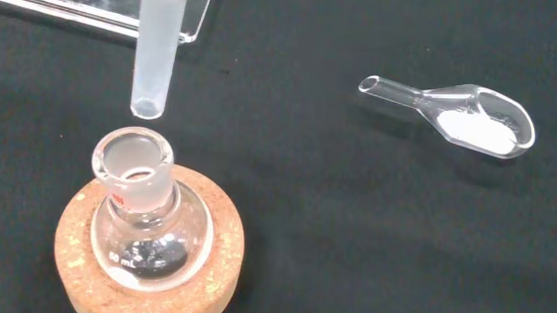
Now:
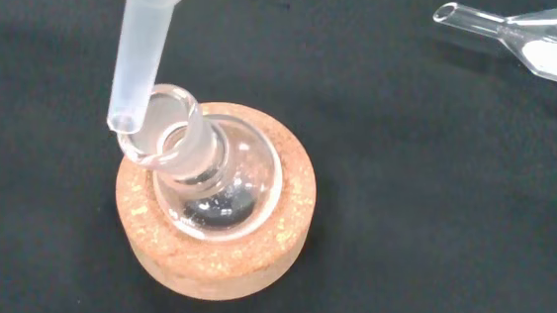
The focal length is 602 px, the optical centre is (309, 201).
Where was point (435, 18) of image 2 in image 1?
[360, 88]
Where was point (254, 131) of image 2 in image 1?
[189, 189]
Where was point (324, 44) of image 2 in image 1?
[260, 108]
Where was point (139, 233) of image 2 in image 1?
[75, 284]
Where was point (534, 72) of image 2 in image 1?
[447, 139]
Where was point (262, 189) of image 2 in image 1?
[195, 243]
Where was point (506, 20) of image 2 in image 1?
[422, 92]
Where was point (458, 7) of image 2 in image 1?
[380, 80]
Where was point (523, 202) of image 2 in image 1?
[435, 256]
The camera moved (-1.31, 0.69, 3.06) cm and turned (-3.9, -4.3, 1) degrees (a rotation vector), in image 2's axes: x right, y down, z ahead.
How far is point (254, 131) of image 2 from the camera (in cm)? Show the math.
In image 1: (189, 189)
Lens distortion: small
With the camera's turn undone = (189, 189) rotated by (3.9, 4.3, -1) degrees = (234, 150)
Disparity in x = 234 − 254 = -20 px
Pixels from centre = 234 − 309 = -75 px
Depth = (focal length × move right − pixels from centre × move ahead) ÷ disparity = (602 × (-1.31) − (-75) × 3.06) ÷ (-20) = (-788.62 − (-229.5)) ÷ (-20) = -559.12 ÷ (-20) = 28.0 cm
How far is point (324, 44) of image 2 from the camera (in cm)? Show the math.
In image 1: (260, 108)
Lens distortion: small
With the camera's turn undone = (260, 108) rotated by (3.9, 4.3, -1) degrees = (303, 66)
Disparity in y = 66 − 44 = 22 px
Pixels from centre = 66 − 201 = -135 px
Depth = (focal length × move down − pixels from centre × move ahead) ÷ disparity = (602 × 0.69 − (-135) × 3.06) ÷ 22 = (415.38 − (-413.1)) ÷ 22 = 828.48 ÷ 22 = 37.7 cm
